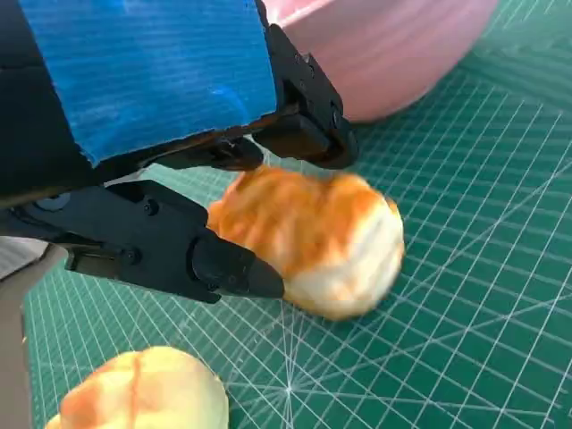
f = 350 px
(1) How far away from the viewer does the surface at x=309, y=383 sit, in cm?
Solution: 14.4cm
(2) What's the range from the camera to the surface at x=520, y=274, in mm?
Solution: 128mm
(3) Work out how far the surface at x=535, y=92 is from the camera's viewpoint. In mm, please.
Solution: 181mm
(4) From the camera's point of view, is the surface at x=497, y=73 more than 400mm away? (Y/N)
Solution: N
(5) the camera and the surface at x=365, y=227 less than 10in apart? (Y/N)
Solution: Y
